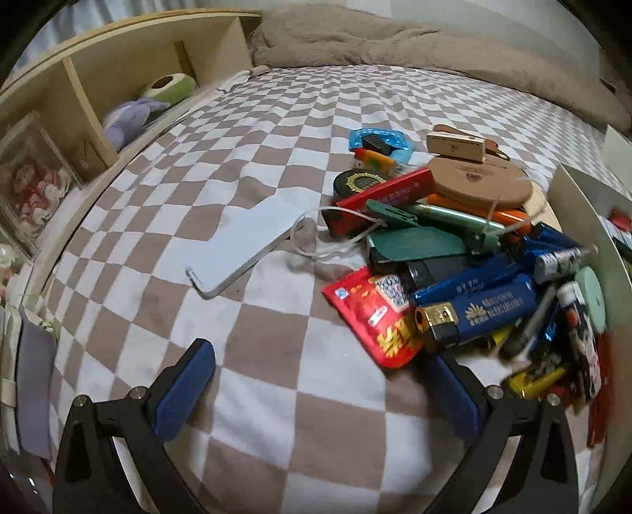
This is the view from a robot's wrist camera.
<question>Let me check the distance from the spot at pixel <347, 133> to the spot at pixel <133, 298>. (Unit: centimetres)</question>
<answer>That's roughly 28.6cm.</answer>
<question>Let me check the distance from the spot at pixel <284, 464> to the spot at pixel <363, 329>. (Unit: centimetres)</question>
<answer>That's roughly 7.6cm.</answer>
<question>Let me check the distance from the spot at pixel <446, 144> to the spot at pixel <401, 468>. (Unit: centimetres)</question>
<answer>That's roughly 23.5cm.</answer>
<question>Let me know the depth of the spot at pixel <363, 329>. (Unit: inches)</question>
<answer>Approximately 4.6in.</answer>
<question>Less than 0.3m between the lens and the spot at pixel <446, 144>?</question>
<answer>yes</answer>
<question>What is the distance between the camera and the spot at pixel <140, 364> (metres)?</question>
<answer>Looks like 0.111m.</answer>
